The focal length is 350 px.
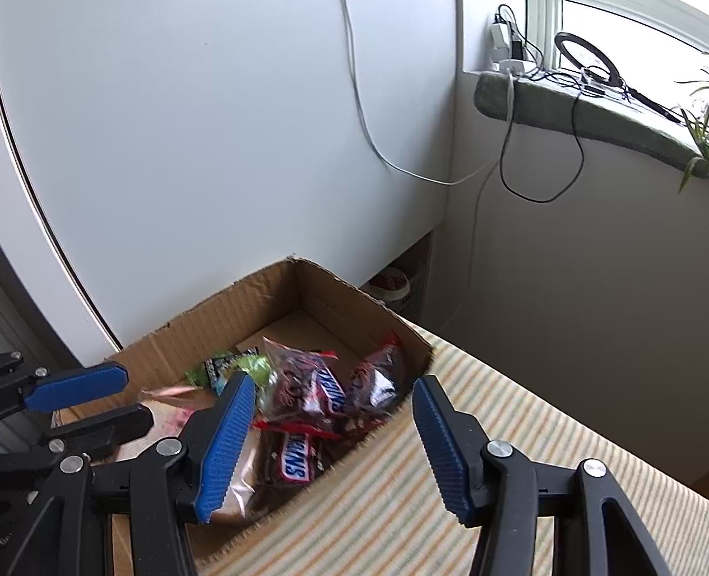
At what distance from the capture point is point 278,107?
0.986 ft

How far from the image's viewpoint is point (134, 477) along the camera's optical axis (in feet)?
0.190

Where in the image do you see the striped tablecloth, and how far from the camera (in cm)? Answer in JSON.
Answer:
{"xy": [384, 543], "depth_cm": 18.1}

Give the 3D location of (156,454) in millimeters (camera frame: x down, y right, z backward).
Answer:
(41, -48, -67)

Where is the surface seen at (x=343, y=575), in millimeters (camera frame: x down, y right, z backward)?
(183, -3, -164)

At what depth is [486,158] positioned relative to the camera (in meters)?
0.559

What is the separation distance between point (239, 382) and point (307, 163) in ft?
1.011

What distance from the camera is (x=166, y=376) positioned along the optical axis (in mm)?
263

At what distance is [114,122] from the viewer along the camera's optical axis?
0.620 ft

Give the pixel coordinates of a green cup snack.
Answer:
(256,368)

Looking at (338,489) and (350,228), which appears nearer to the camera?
(338,489)

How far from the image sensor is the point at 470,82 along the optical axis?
19.70 inches

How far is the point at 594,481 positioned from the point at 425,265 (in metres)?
0.744

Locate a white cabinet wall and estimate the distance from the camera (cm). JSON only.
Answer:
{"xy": [193, 118], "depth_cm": 24.0}

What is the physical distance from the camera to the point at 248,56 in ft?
0.813

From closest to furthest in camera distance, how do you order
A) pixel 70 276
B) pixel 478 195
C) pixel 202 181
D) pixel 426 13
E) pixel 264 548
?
pixel 264 548 → pixel 70 276 → pixel 202 181 → pixel 426 13 → pixel 478 195

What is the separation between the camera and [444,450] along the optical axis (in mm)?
84

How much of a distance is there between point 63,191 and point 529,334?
78.4 centimetres

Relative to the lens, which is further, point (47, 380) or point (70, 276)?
point (70, 276)

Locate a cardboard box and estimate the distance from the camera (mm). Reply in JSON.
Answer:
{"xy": [329, 289], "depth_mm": 296}

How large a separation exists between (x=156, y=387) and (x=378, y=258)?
1.316 ft
